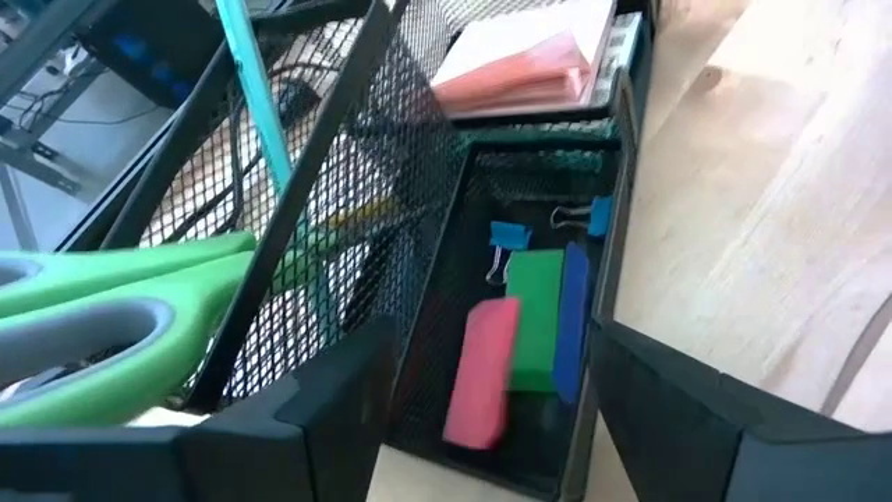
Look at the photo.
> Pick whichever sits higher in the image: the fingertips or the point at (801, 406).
The fingertips.
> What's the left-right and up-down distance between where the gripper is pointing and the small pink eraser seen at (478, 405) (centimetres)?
0.1 cm left and 3.8 cm down.
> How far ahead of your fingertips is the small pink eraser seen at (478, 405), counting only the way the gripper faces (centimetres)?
~2.1 cm.
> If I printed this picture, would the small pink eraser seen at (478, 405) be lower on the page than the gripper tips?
Yes.
